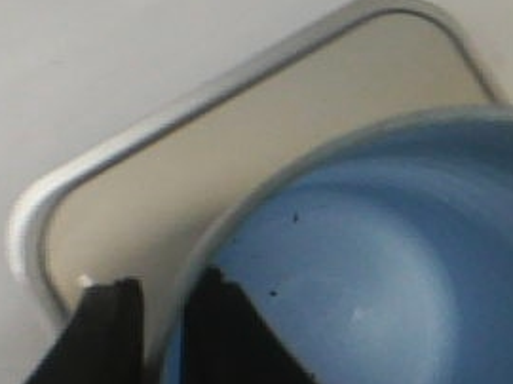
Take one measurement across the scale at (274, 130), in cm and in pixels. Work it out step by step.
Actual size ~ 13.9 cm
Edges: (44, 301), (444, 14)
Size in pixels = sqrt((444 - 44)**2 + (301 - 14)**2) = 492 px
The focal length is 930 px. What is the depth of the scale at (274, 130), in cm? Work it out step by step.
Depth = focal length * actual size / size in pixels = 930 * 13.9 / 492 = 26.3 cm
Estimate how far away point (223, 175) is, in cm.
25.3
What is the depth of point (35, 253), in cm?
24.8
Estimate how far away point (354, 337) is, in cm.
18.7
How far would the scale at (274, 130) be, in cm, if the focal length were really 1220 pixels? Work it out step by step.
Depth = focal length * actual size / size in pixels = 1220 * 13.9 / 492 = 34.5 cm
